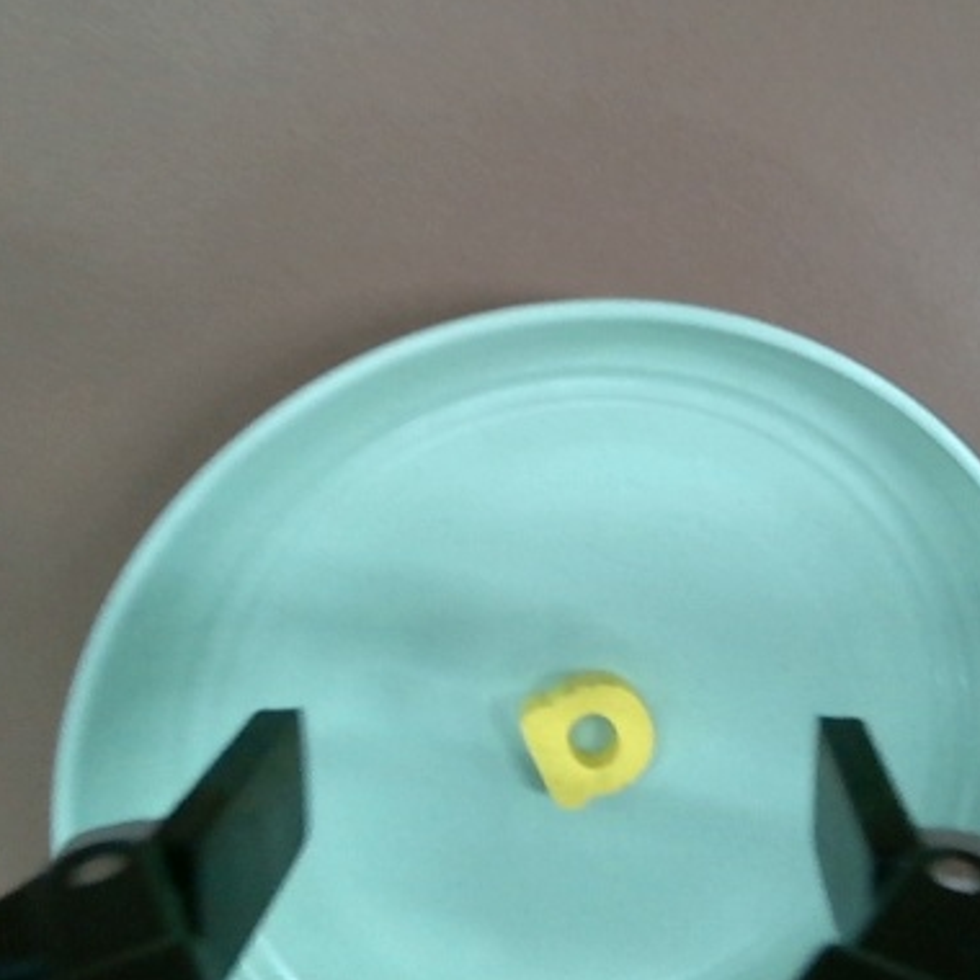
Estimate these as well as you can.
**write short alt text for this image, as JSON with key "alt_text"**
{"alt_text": "Wrist camera view of a small yellow piece with a round hole on a mint green plate, with dark gripper jaws on either side"}

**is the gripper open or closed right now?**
Open, jaws apart

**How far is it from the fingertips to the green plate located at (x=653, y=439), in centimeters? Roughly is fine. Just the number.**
6

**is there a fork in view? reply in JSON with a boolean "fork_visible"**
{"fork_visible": false}

